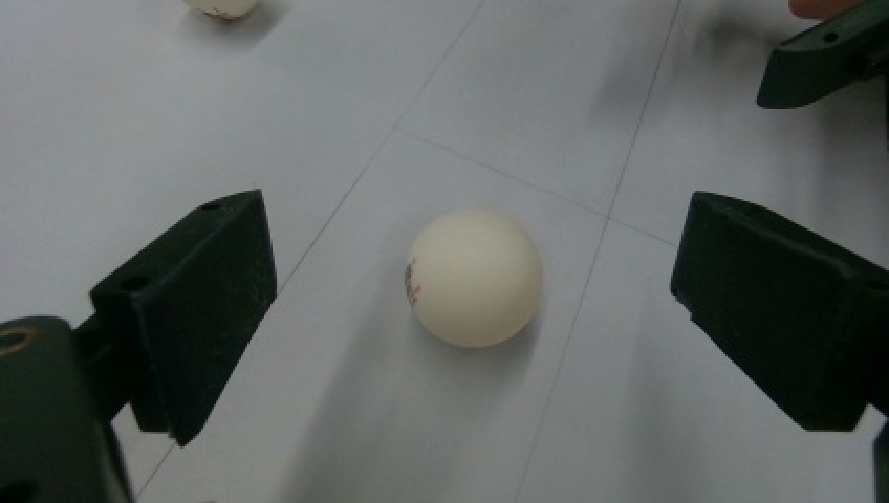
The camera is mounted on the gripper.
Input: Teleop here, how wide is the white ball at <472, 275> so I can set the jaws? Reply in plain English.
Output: Around 37 millimetres across.
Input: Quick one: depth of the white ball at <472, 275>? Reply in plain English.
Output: The depth is 118 millimetres.
